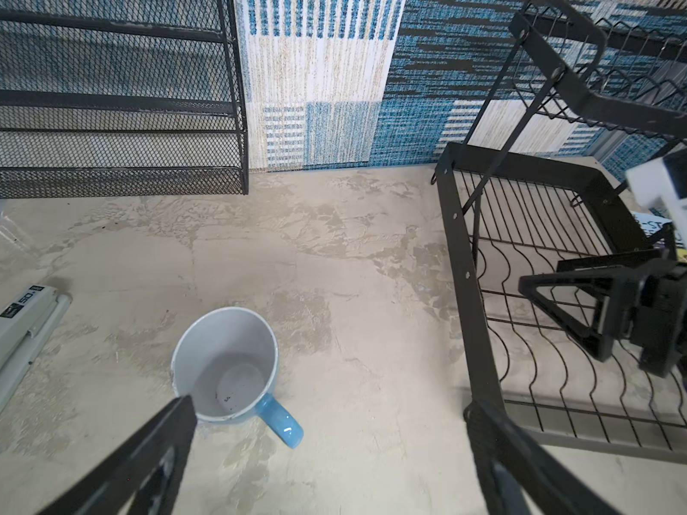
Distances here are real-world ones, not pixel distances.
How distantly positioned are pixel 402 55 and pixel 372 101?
0.243 feet

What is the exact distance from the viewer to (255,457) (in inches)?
10.96

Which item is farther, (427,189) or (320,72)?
(427,189)

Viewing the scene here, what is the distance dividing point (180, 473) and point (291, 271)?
31.1 cm

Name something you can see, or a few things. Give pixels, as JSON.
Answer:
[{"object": "light-blue handled mug", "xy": [223, 365]}]

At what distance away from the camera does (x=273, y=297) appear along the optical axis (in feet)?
1.21

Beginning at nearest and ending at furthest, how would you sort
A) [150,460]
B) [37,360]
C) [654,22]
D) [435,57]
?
[150,460] < [37,360] < [435,57] < [654,22]

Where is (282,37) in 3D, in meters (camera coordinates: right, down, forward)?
(-0.082, -0.276, 0.377)

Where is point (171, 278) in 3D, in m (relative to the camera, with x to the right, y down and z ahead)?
(-0.223, 0.025, 0.364)

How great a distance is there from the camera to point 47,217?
1.270 feet

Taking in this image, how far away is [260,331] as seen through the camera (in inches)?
10.18

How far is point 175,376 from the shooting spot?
0.700 feet

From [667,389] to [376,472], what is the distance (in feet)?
1.24

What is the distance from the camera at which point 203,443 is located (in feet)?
0.91

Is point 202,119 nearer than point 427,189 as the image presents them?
Yes

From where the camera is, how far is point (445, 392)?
13.26 inches

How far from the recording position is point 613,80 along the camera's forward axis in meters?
0.55
